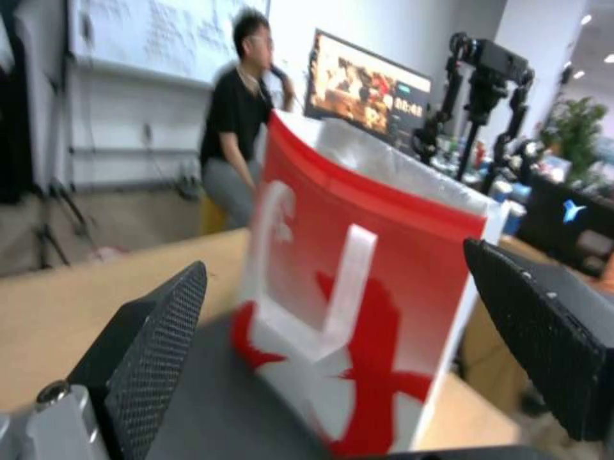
the spot at pixel (61, 317) depth estimate (cm):
39.8
the spot at pixel (36, 301) depth estimate (cm):
40.1
the spot at pixel (540, 240) depth estimate (cm):
136.9
the spot at pixel (65, 363) depth estimate (cm):
36.2
the spot at pixel (17, 344) depth estimate (cm):
35.7
the spot at pixel (38, 381) depth estimate (cm):
34.1
distance from camera to the spot at pixel (561, 235) (cm):
133.4
distance from the spot at pixel (561, 235) to the spot at pixel (38, 381) (cm):
169.4
